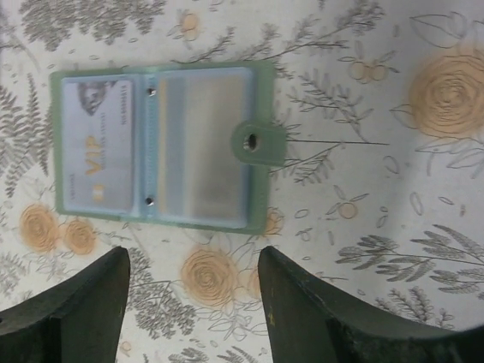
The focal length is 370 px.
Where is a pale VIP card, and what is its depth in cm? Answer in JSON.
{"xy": [97, 175], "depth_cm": 25.7}
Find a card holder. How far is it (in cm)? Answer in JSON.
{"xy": [170, 141], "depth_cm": 23.3}
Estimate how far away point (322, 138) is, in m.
0.211
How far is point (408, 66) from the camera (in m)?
0.191
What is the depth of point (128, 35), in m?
0.246
